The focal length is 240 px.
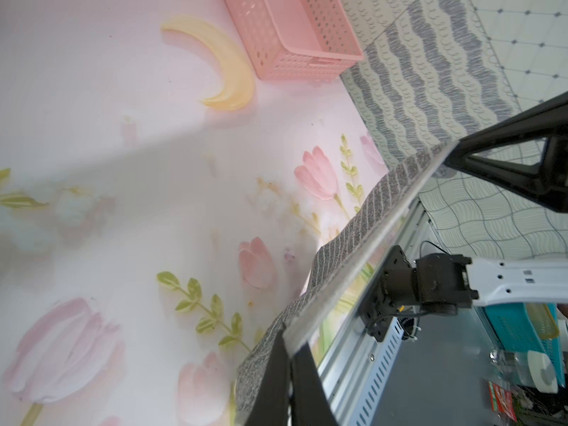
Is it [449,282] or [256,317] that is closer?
[256,317]

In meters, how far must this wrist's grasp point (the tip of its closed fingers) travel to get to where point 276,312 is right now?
0.249

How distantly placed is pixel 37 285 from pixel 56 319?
3.1cm

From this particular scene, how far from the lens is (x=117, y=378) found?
22.6 centimetres

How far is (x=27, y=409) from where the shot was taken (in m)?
0.193

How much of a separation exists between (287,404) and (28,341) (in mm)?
255

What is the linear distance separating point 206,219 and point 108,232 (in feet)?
0.325

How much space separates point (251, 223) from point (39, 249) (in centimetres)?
21.1

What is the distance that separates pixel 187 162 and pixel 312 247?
22.2 centimetres

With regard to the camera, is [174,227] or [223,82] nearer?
[174,227]

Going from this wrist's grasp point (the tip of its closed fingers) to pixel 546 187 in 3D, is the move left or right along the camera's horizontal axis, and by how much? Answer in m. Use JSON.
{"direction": "right", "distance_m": 0.189}

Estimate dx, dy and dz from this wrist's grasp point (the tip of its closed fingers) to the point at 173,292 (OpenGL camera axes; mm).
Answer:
(-124, -33, -172)

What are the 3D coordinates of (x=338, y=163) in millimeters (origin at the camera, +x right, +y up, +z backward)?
(113, 97, -493)

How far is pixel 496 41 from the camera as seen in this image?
1.438 feet

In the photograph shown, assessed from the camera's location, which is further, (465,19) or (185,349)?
(465,19)

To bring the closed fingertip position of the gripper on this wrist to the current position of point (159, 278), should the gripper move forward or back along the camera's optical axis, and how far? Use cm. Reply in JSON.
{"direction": "forward", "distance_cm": 16.7}

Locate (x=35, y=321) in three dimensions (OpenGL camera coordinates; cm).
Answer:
(-20.6, -8.5, -20.6)

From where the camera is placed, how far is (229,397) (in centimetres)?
27.4

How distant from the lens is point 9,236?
0.686 feet

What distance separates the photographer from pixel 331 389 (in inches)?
13.76

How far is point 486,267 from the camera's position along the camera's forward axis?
365mm

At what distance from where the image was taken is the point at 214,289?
0.292 meters

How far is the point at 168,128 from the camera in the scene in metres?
0.309

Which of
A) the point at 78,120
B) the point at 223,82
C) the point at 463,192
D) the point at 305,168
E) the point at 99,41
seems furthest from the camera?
the point at 463,192

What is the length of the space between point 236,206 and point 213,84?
0.594 ft

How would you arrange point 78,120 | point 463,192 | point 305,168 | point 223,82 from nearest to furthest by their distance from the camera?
1. point 78,120
2. point 223,82
3. point 305,168
4. point 463,192

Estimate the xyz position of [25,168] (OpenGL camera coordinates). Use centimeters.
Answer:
(-23.6, 3.8, -22.5)
